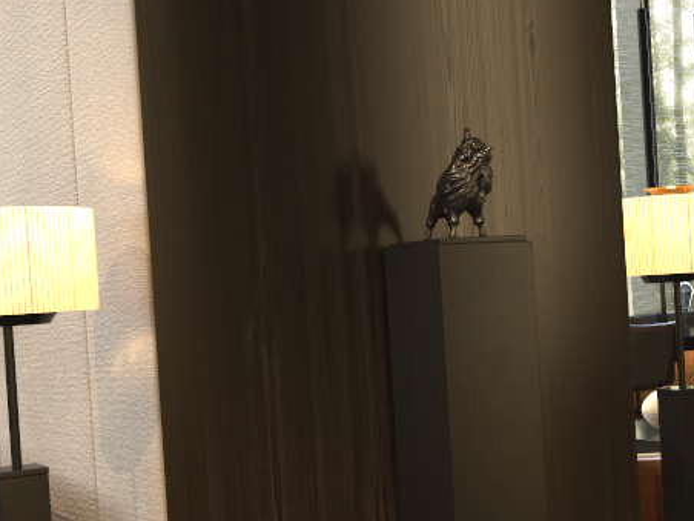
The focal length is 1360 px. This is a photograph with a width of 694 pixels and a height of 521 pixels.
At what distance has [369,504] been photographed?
121 inches

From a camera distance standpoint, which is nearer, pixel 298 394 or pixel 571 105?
pixel 298 394

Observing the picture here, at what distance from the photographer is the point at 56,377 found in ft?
11.9

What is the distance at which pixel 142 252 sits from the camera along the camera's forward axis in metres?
2.99

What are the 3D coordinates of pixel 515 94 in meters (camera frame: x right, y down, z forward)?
(0.41, -0.40, 3.31)

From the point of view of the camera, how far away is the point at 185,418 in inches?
114

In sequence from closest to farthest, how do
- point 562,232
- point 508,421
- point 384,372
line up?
point 508,421
point 384,372
point 562,232

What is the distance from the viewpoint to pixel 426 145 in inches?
126

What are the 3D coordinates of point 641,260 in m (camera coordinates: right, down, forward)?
(0.78, 0.00, 3.55)

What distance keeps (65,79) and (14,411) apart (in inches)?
37.6

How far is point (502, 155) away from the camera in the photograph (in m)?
3.29

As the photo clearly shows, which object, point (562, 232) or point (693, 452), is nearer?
point (562, 232)

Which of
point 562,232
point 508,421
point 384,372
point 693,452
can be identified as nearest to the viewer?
point 508,421

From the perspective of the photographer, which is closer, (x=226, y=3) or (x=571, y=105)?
(x=226, y=3)

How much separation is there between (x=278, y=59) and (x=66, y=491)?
52.2 inches

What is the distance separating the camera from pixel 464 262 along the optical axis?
2.88m

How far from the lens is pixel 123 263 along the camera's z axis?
10.2 feet

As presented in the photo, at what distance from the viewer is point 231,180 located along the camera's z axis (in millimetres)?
2958

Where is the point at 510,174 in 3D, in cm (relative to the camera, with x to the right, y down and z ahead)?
(40, -21, 329)

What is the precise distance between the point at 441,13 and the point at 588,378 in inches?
38.3

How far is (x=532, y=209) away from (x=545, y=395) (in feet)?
1.50

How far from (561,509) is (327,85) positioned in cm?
118

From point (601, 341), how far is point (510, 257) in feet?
1.92
